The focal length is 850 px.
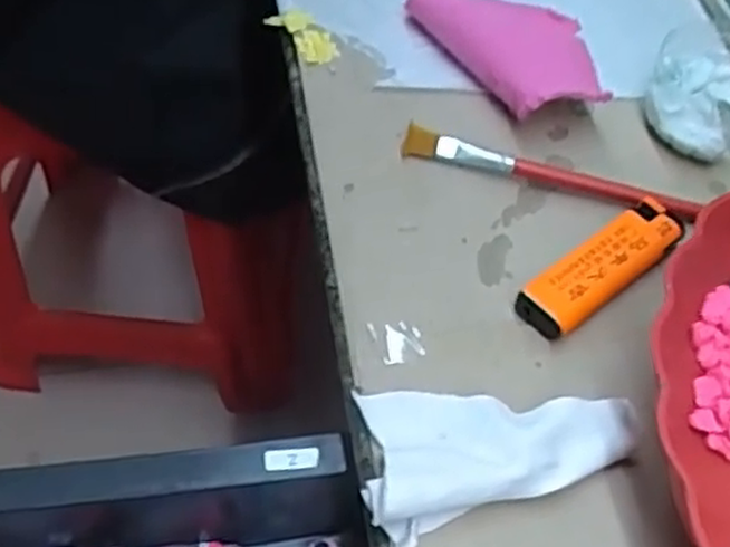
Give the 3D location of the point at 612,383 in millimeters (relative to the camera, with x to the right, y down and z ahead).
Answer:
(90, 40, 307)

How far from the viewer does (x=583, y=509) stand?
0.284 metres

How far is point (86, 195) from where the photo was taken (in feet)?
3.976

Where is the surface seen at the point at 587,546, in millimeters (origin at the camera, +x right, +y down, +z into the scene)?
(74, 90, 278)

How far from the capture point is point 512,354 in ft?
1.042

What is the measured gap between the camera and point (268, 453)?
321 mm

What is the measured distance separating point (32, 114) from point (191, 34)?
15.3 cm

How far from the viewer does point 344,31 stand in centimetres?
41.1

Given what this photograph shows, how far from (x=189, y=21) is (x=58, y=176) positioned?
25.21 inches

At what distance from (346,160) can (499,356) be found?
0.111 metres

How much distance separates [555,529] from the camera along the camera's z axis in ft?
0.918

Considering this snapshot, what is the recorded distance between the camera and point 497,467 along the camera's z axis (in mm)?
275

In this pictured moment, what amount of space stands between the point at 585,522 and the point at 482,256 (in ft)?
0.375

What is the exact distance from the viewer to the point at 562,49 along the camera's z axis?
0.385 metres

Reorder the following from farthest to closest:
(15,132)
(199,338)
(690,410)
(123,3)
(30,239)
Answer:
(30,239) → (199,338) → (15,132) → (123,3) → (690,410)

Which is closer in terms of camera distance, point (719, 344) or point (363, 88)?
point (719, 344)

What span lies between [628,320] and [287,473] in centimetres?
14.3

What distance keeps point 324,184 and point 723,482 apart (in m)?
0.194

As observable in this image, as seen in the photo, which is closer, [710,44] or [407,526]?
[407,526]

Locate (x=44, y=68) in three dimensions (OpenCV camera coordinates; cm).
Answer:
(-24.2, -15.5, 64.9)

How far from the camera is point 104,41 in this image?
632 mm

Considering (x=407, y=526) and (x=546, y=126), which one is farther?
(x=546, y=126)

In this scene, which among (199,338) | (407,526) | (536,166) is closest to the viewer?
(407,526)
